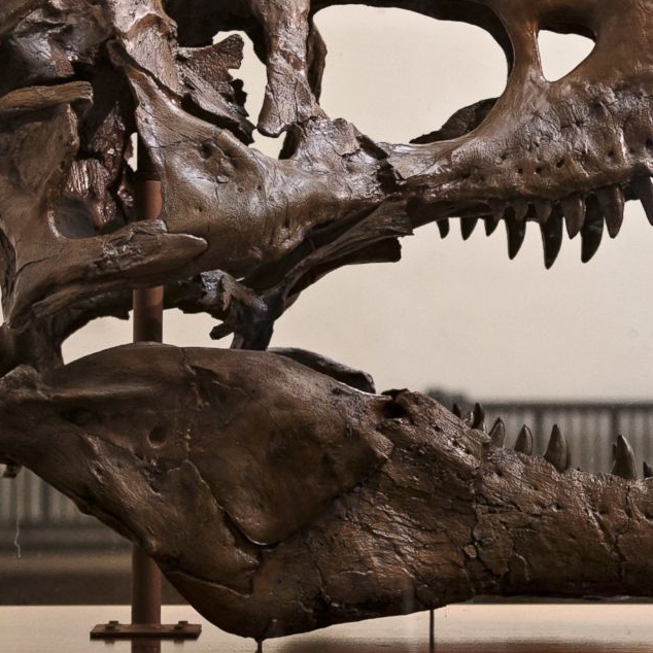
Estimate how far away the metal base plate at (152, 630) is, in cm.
265.8
